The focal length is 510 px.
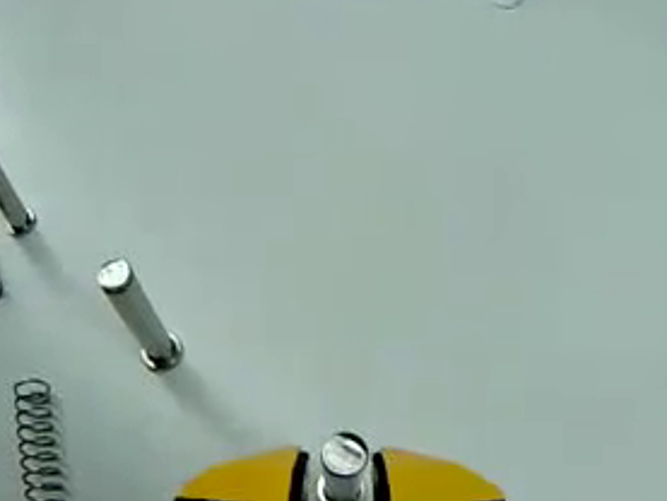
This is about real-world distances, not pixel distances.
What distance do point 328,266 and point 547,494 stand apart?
0.130 metres

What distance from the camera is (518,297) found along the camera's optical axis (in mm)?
211

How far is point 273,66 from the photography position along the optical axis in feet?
1.021

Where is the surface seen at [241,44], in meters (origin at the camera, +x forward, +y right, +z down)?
(0.329, -0.064, -0.142)

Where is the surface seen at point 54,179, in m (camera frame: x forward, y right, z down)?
(0.250, -0.155, -0.037)

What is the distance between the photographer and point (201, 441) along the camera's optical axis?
0.173m

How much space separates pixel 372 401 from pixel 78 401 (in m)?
0.116

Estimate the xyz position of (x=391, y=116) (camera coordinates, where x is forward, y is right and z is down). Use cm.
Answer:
(28.1, 3.3, -7.6)

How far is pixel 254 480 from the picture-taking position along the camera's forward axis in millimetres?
92

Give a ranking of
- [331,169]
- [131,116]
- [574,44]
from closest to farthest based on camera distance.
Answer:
[331,169] → [131,116] → [574,44]

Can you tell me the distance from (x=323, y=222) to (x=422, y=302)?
0.194 feet

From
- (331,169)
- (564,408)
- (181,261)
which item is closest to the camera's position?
(564,408)

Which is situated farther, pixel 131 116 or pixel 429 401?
pixel 131 116

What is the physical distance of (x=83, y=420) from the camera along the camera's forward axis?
0.175 meters

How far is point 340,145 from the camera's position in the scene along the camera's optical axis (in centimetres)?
26.6

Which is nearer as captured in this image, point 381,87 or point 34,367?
point 34,367

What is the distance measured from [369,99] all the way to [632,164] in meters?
0.164

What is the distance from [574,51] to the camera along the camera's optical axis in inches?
13.25

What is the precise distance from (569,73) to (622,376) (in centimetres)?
22.7

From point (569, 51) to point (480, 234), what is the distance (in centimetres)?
20.9

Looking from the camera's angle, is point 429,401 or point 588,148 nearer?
point 429,401

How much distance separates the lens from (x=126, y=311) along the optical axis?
155 millimetres

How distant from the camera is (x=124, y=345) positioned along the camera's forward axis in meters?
0.195
